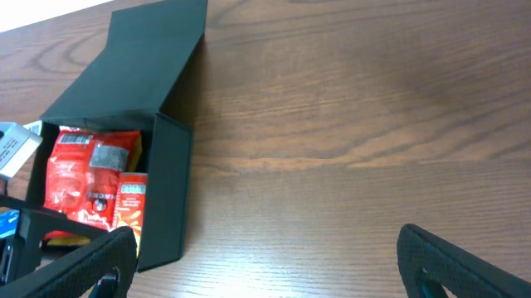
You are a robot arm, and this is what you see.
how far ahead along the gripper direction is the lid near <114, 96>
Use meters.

0.284 m

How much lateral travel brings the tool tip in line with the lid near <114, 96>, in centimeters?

20.2 cm left

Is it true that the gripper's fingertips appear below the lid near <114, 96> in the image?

yes

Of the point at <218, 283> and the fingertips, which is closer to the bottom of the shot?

the point at <218, 283>

